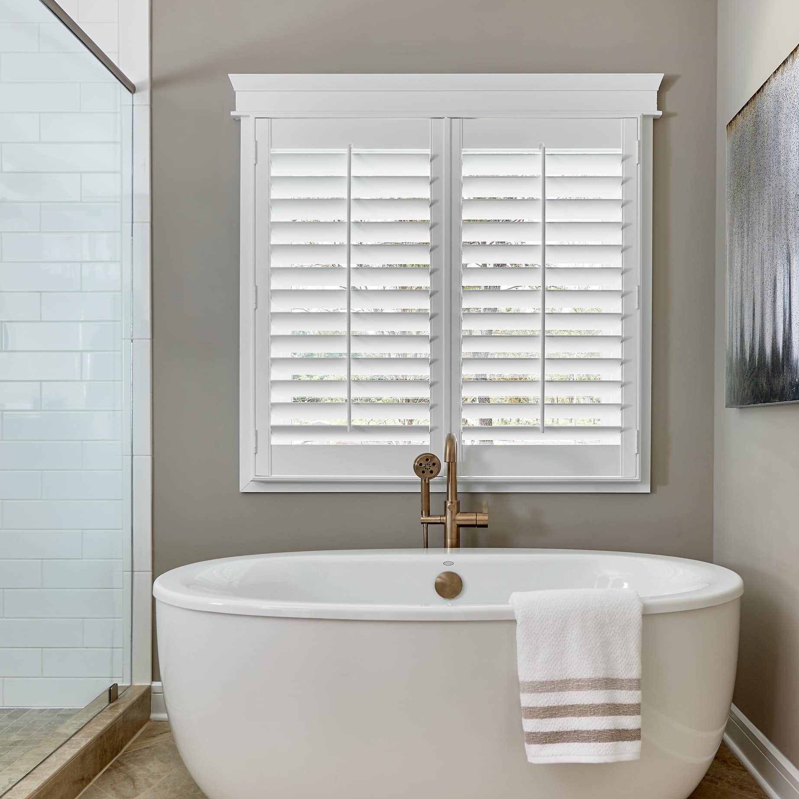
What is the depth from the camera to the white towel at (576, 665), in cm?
154.0
